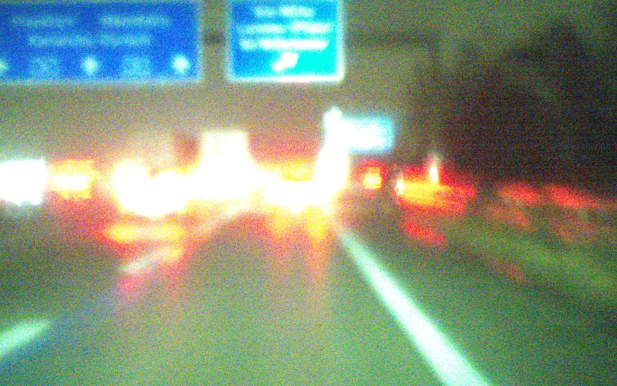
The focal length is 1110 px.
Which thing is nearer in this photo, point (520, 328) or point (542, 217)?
point (520, 328)

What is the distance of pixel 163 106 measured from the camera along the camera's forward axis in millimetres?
46068

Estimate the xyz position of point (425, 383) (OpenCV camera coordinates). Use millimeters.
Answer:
(859, 1384, 8156)

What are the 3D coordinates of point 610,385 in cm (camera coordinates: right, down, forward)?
(227, 143, 836)

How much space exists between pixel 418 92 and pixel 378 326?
35.1m

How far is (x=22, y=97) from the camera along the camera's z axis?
151 ft

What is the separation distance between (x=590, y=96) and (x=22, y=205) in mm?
23946

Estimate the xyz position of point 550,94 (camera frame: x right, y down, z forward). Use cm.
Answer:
(828, -336, 3802)

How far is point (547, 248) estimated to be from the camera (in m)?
19.0

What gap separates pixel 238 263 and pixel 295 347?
36.8 meters

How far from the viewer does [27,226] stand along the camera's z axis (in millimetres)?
46044

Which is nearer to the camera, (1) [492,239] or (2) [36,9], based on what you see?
(1) [492,239]

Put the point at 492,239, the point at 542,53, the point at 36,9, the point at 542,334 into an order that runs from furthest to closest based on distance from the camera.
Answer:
the point at 36,9, the point at 542,53, the point at 492,239, the point at 542,334

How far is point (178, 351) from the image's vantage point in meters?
9.69

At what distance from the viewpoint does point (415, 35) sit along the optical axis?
46.3 m

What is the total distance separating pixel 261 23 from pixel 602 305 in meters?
32.3

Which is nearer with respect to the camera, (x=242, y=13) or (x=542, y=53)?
(x=542, y=53)

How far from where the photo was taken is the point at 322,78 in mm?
45990

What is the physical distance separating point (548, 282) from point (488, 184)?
32.3ft

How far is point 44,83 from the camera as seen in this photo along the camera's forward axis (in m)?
46.0

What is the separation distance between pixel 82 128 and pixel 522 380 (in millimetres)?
39799

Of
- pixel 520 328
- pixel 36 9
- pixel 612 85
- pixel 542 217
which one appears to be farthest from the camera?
pixel 36 9

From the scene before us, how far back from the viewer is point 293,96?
46.0 m
